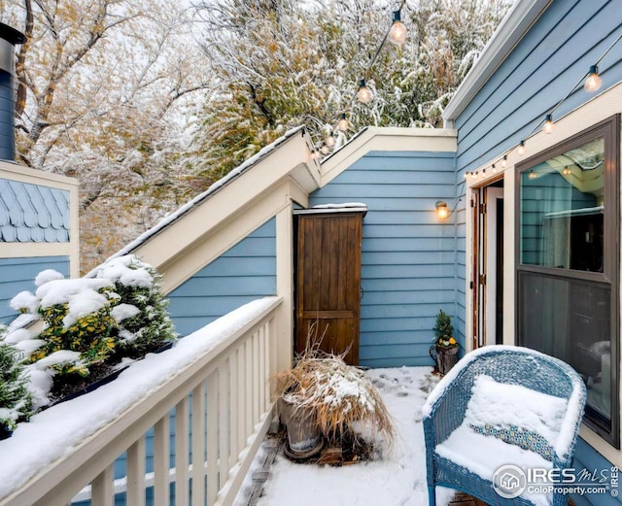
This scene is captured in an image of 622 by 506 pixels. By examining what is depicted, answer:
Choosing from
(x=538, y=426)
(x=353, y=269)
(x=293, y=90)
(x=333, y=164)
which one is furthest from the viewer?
(x=293, y=90)

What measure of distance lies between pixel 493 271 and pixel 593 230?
5.17 feet

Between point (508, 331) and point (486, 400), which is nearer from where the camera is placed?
point (486, 400)

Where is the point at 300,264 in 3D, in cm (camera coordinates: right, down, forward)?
(-10, 11, 271)

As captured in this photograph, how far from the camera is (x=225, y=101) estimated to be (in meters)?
5.84

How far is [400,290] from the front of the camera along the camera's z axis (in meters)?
3.60

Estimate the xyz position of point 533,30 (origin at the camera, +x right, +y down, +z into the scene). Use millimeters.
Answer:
(1592, -1596, 2049)

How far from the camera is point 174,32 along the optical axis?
6.54 meters

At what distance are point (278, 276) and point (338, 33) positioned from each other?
19.0ft

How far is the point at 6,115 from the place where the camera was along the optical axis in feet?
9.96

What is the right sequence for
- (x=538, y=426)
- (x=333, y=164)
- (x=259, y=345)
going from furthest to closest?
(x=333, y=164) > (x=259, y=345) > (x=538, y=426)

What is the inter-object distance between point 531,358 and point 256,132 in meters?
5.57

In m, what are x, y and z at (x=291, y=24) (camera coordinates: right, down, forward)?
(-0.40, -4.61, 5.77)

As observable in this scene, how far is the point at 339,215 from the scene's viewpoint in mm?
2721

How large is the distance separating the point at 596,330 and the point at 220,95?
6.65 metres

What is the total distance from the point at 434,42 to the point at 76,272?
6.85m

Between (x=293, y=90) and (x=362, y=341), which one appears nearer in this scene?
(x=362, y=341)

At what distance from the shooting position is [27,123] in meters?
5.66

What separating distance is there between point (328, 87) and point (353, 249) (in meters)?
4.40

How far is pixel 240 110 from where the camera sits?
579 cm

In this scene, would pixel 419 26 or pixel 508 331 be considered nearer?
pixel 508 331

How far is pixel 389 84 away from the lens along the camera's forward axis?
5609mm

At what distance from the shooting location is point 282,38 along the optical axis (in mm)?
5750
